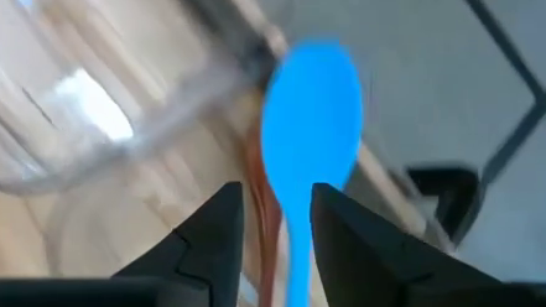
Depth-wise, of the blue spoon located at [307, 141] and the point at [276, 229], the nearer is the blue spoon located at [307, 141].
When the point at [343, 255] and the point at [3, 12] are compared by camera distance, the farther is the point at [3, 12].
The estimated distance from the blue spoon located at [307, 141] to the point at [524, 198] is 1700 millimeters.
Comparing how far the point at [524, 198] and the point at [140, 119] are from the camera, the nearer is the point at [140, 119].
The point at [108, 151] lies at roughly 250 millimeters from the camera.
